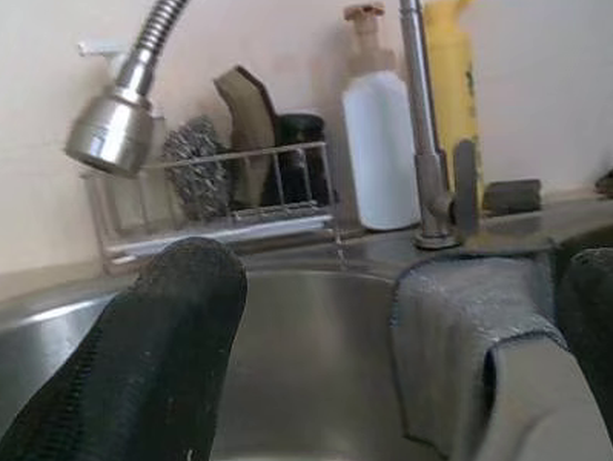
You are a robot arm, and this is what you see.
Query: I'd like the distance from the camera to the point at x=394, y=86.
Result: 51.4 cm
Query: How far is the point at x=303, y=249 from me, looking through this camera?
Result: 53.1 cm
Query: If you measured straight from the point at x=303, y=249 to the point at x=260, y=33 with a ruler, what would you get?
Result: 20.4 cm
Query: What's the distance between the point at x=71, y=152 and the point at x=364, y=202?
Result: 26.9 cm
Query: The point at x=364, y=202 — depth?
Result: 54.0 cm
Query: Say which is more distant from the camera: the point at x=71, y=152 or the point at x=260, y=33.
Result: the point at x=260, y=33
